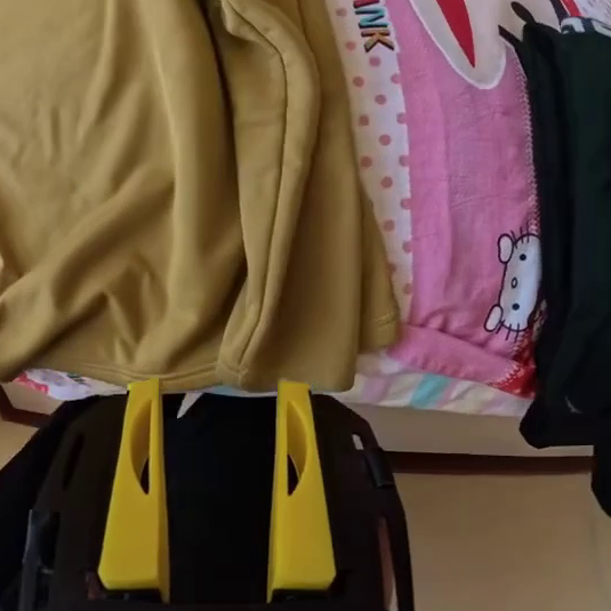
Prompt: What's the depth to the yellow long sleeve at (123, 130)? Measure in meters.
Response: 0.188

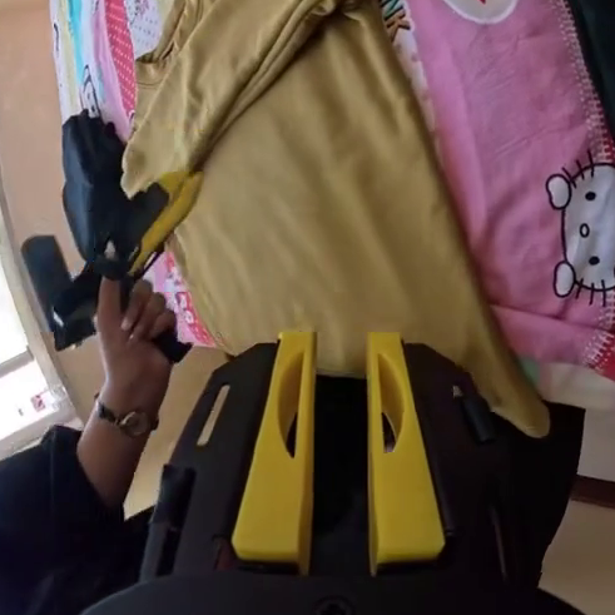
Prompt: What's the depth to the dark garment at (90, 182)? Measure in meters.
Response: 0.537

